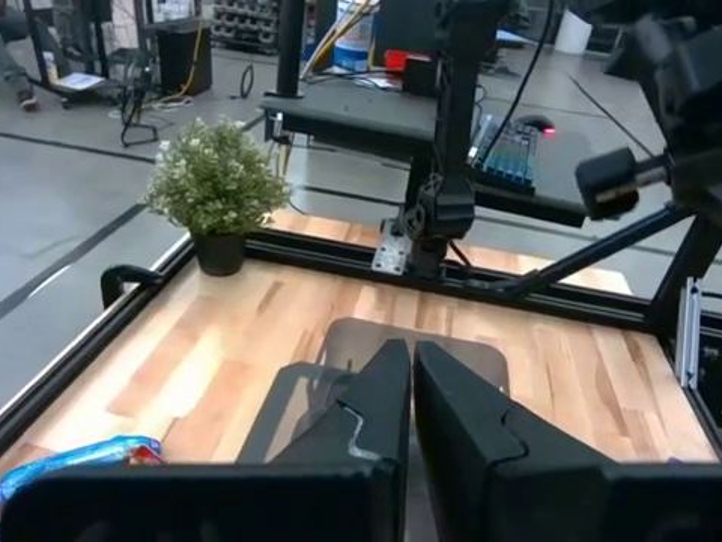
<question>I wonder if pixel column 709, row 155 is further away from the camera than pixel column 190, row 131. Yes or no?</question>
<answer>No</answer>
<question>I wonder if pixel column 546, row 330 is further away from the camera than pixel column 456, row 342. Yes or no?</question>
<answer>Yes</answer>
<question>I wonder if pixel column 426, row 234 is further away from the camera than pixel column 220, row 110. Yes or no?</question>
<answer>No</answer>
